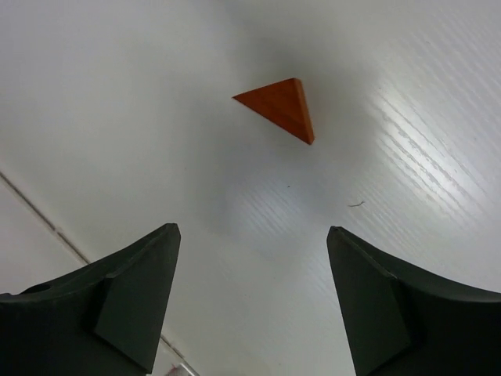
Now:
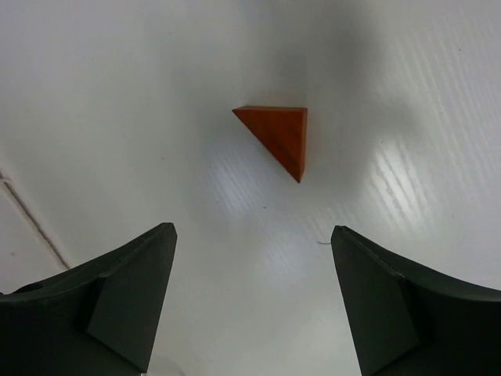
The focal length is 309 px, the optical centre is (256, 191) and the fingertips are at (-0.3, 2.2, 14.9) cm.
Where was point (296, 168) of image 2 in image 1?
[304, 131]
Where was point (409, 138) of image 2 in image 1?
[403, 76]
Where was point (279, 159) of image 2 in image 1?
[286, 126]
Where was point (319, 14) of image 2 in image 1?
out of view
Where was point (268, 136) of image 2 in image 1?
[270, 108]
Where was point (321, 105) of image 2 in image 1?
[311, 73]
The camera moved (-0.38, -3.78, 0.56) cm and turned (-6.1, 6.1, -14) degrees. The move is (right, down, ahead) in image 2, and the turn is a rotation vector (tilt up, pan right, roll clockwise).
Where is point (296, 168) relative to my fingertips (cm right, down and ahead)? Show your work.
In image 1: (304, 131)
Lens distortion: small
Without the rotation = (304, 131) rotated by (6.1, -6.1, 14) degrees = (289, 107)
Shift in y = 107 - 168 = -61 px
Pixels from centre = 107 - 191 = -84 px
Depth = (focal length * move down - pixels from centre * move ahead) / shift = (309 * (-3.78) - (-84) * 0.56) / (-61) = (-1168.02 - (-47.04)) / (-61) = -1120.98 / (-61) = 18.4 cm
Right of the camera = (x - centre x) * depth / focal length = (296 - 256) * 18.4 / 309 = 2.4 cm
Down from the camera = (y - centre y) * depth / focal length = (168 - 191) * 18.4 / 309 = -1.4 cm
Offset = (right, down, depth) - fingertips = (2.4, -1.4, 18.4) - (-0.3, 2.2, 14.9) = (2.7, -3.6, 3.5) cm
Between the fingers? no
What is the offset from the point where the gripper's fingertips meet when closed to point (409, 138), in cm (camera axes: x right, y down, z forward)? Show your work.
In image 1: (403, 76)
Lens distortion: small
Without the rotation = (403, 76) rotated by (6.1, -6.1, 14) degrees = (396, 79)
Shift in y = 79 - 138 = -59 px
Pixels from centre = 79 - 191 = -112 px
Depth = (focal length * move down - pixels from centre * move ahead) / shift = (309 * (-3.78) - (-112) * 0.56) / (-59) = (-1168.02 - (-62.72)) / (-59) = -1105.3 / (-59) = 18.7 cm
Right of the camera = (x - centre x) * depth / focal length = (409 - 256) * 18.7 / 309 = 9.3 cm
Down from the camera = (y - centre y) * depth / focal length = (138 - 191) * 18.7 / 309 = -3.2 cm
Offset = (right, down, depth) - fingertips = (9.3, -3.2, 18.7) - (-0.3, 2.2, 14.9) = (9.6, -5.4, 3.8) cm
Between the fingers? no
